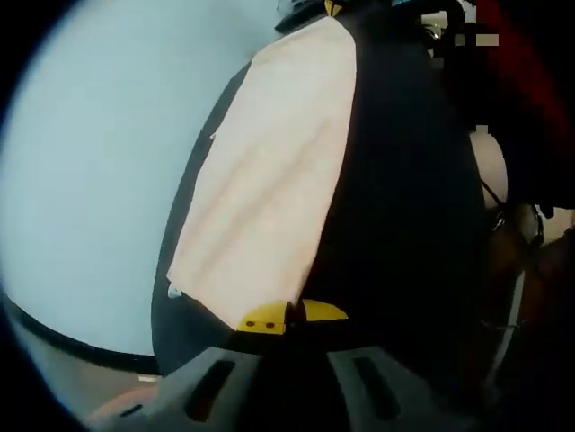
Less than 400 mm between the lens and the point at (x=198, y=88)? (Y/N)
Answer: N
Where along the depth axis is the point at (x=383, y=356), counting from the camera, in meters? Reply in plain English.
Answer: The point at (x=383, y=356) appears at a camera distance of 0.050 m.
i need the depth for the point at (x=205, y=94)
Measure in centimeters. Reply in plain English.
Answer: Looking through the camera, the point at (x=205, y=94) is about 58.2 cm away.
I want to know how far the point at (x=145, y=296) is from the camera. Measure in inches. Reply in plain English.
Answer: In camera coordinates, the point at (x=145, y=296) has a depth of 17.5 in.
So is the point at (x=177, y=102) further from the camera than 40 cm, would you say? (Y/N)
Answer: Y
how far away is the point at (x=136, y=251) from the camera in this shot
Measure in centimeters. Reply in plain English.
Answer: The distance from the camera to the point at (x=136, y=251) is 43.8 cm.
